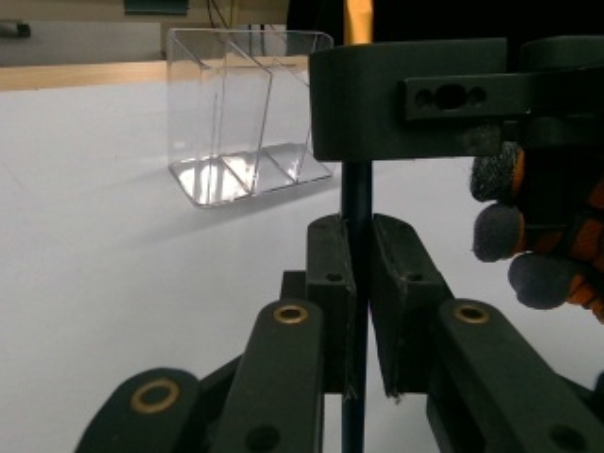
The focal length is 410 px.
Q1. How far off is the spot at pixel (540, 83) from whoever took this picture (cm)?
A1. 7.3 cm

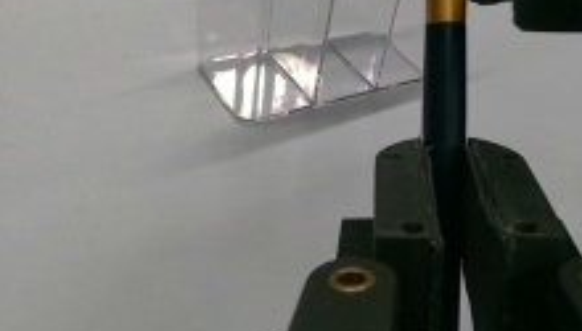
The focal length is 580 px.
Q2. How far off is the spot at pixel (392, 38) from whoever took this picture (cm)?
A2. 30.5 cm

